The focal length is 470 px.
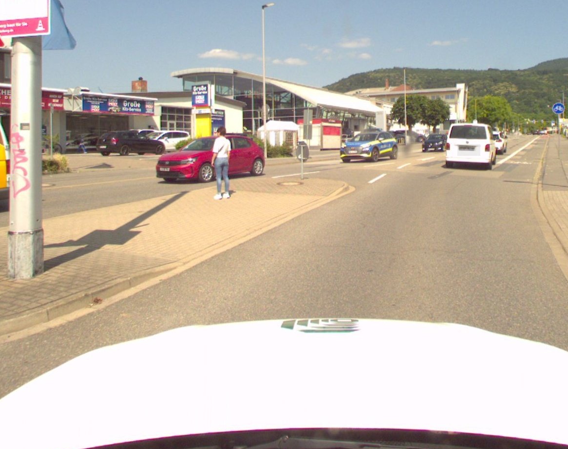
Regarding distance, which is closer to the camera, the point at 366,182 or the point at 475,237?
the point at 475,237

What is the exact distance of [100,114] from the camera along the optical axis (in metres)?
33.8

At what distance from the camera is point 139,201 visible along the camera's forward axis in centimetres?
1118

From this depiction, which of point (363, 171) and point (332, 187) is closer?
point (332, 187)

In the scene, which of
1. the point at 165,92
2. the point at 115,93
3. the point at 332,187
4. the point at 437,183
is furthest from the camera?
the point at 165,92

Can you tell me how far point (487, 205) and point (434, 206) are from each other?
3.68 feet

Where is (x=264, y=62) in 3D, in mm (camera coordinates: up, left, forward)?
(9506, 1156, 27440)

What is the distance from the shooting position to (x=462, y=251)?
6270mm

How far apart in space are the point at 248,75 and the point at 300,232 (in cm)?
5332

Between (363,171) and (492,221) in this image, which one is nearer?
(492,221)

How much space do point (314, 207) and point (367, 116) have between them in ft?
186

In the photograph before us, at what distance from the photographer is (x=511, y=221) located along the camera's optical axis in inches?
321

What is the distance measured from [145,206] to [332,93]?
210 feet

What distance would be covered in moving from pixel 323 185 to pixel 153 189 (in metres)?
4.63

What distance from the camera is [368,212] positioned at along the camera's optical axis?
30.7ft

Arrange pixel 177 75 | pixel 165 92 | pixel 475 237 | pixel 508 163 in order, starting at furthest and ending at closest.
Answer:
pixel 177 75 → pixel 165 92 → pixel 508 163 → pixel 475 237

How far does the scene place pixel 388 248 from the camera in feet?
21.6

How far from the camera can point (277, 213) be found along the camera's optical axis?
9202mm

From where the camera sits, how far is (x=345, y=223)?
8.25 m

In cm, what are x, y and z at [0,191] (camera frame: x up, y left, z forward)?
(69, 559, 984)

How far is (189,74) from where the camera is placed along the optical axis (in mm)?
62134

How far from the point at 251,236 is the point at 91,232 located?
2646 mm

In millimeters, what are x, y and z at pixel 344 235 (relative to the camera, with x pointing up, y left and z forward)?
(-146, -960, 7403)
